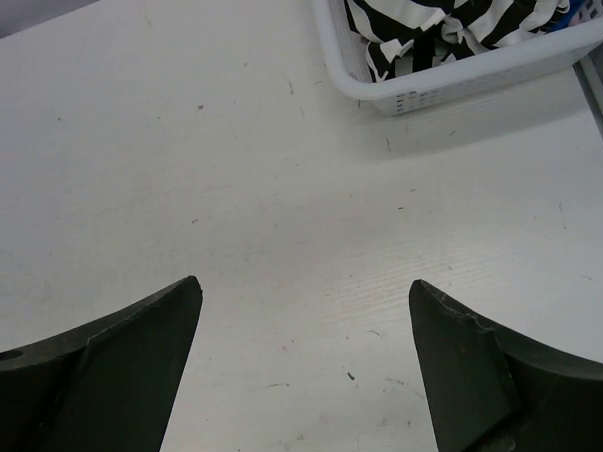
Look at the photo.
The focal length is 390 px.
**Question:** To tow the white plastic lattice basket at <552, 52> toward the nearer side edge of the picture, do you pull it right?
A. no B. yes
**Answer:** B

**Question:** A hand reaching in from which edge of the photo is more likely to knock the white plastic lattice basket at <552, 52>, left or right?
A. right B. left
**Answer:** A

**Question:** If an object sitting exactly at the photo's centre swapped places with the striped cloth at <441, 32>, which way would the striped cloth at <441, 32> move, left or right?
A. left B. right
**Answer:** A

